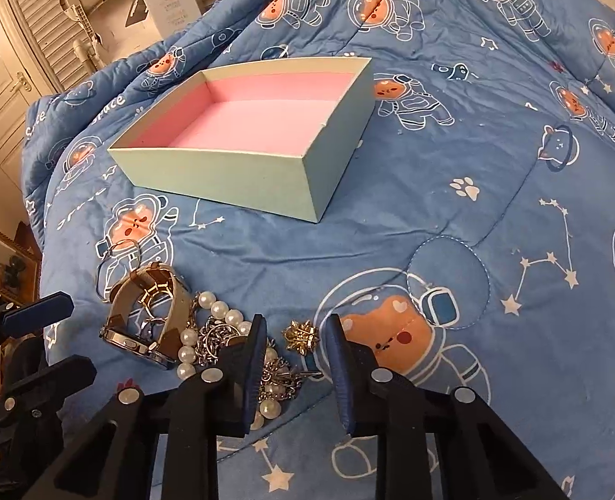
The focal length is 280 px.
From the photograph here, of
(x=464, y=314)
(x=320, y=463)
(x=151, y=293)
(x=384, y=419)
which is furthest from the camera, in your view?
(x=151, y=293)

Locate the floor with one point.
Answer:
[24, 238]

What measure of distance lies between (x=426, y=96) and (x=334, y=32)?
0.190 metres

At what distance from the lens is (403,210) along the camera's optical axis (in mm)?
163

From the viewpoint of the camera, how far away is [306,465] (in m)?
0.097

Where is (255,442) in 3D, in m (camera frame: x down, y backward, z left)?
(0.089, -0.106, 0.023)

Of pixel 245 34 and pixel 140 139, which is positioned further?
pixel 245 34

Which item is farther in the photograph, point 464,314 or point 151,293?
point 151,293

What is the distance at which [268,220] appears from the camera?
0.174m

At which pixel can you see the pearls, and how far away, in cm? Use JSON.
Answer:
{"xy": [223, 309], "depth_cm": 14.3}

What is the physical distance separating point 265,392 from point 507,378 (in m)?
0.120

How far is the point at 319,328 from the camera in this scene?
0.135m

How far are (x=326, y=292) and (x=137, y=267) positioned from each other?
132mm

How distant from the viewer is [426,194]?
0.547ft

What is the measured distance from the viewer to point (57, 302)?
0.395 ft

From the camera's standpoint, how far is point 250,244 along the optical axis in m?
0.166

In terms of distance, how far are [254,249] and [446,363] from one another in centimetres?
12.3

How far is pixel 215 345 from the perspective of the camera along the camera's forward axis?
0.132m

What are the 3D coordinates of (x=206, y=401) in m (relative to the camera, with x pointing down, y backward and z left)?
(0.043, -0.067, 0.028)
